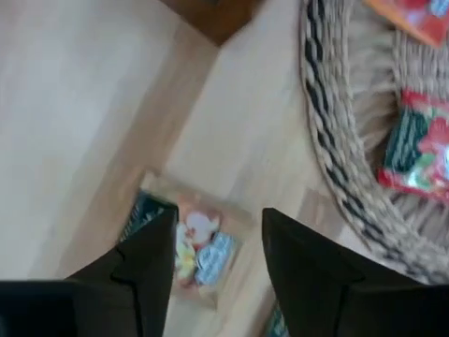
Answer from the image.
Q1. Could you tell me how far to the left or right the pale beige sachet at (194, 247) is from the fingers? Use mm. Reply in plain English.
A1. With respect to the gripper tips, the lateral displacement of the pale beige sachet at (194, 247) is 10 mm to the left.

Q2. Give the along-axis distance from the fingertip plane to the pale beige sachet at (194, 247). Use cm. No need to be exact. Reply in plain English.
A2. The fingertips would draw even with the pale beige sachet at (194, 247) after a forward move of 6 cm.

